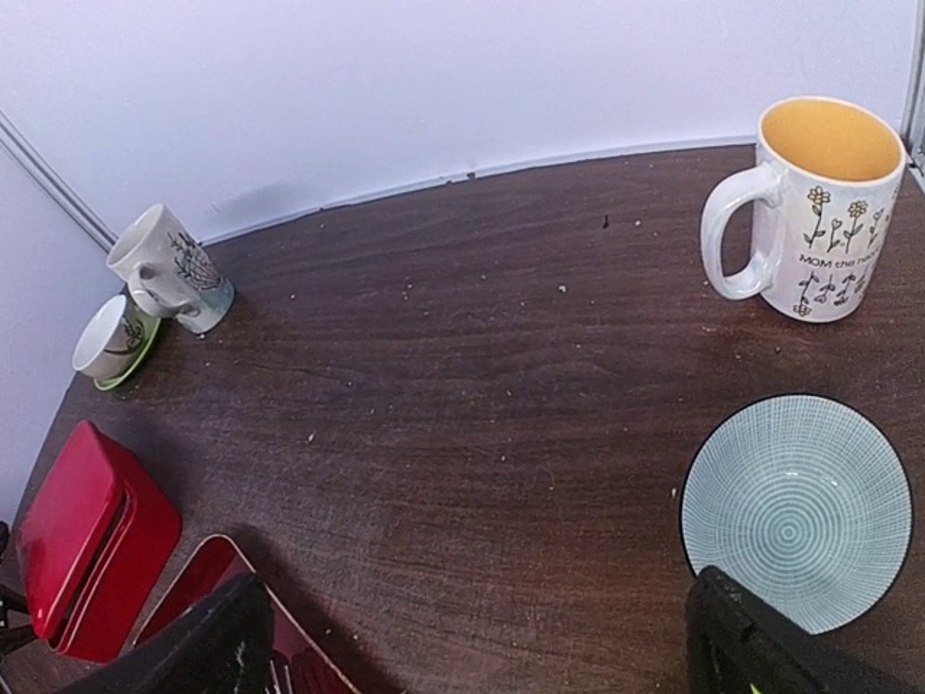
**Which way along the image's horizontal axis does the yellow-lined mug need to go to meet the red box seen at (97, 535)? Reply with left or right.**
Left

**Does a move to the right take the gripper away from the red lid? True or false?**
True

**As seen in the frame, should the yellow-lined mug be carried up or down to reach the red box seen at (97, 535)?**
Down

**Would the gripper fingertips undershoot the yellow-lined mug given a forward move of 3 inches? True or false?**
True

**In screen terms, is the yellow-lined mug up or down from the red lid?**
Up

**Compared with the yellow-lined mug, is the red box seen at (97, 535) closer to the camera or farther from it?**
Farther

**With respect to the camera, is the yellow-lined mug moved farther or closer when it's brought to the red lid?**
Farther

